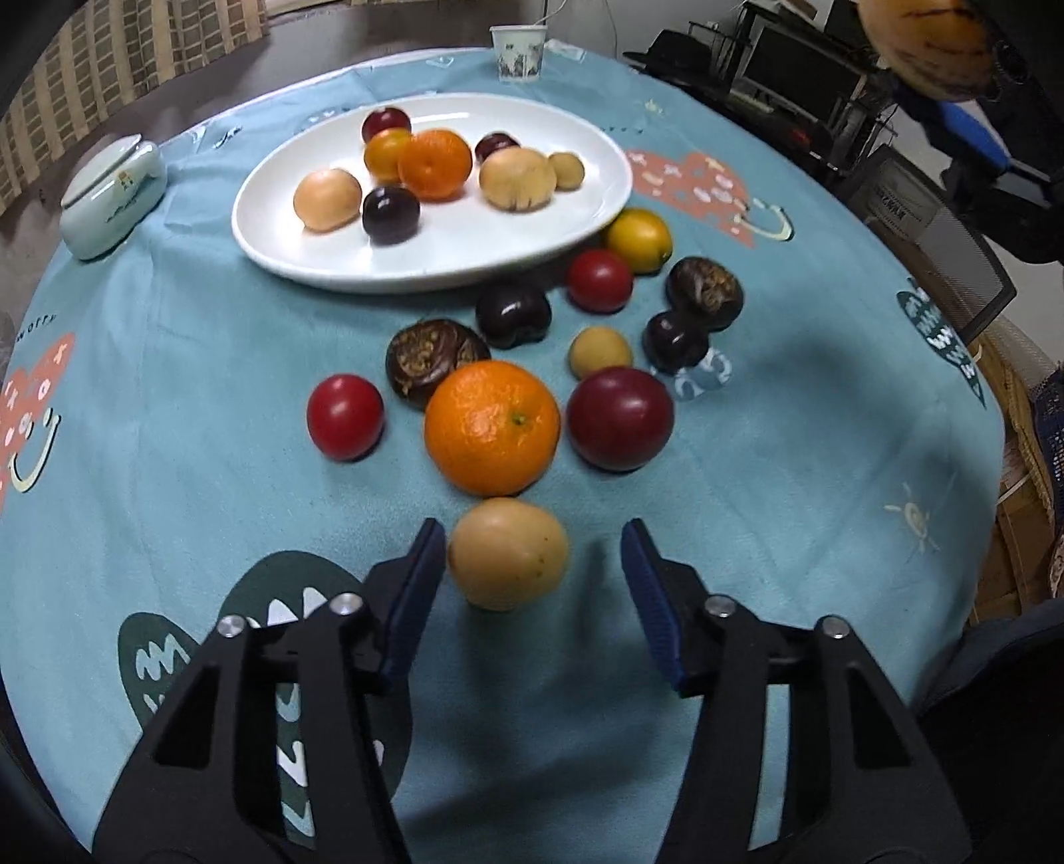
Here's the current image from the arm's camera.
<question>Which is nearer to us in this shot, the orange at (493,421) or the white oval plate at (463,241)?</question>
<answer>The orange</answer>
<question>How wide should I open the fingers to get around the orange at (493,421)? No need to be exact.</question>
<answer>0.04 meters</answer>
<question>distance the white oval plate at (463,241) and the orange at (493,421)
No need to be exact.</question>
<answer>0.13 meters</answer>
